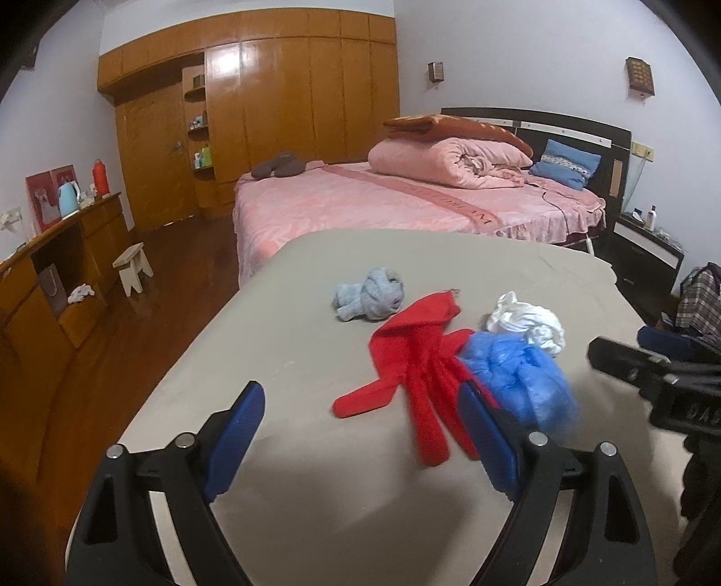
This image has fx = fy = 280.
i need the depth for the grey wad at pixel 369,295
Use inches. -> I'd estimate 9.8 in.
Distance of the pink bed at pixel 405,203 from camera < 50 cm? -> no
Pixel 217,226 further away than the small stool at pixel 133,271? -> yes
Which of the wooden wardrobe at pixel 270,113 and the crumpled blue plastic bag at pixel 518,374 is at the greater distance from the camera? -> The wooden wardrobe is deeper.
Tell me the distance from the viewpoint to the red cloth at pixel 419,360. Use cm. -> I'd say 19.6 cm.
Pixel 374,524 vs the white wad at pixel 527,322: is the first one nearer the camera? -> yes
